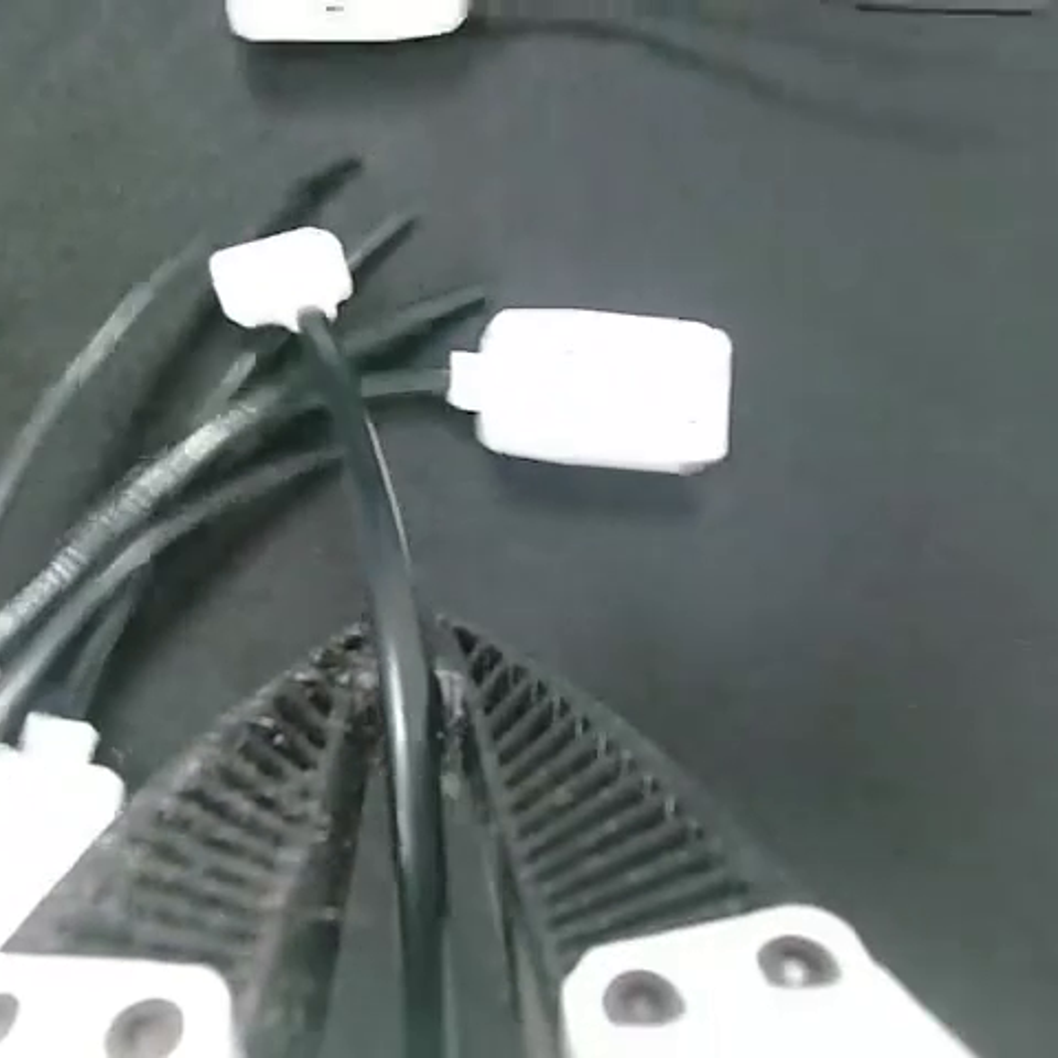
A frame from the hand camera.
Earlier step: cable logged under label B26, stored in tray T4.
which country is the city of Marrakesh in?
Marrakesh is in Morocco.
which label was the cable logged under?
B26
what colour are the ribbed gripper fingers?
black or dark grey
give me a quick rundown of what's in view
A gripper with two dark ribbed fingers is at the bottom, with a dark cable running up between them to a small white connector. More dark cables lie on the left, and other white connector-like blocks sit around the scene.
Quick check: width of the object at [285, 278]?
About 2.6cm, judging by the image.
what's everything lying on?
a plain dark grey surface
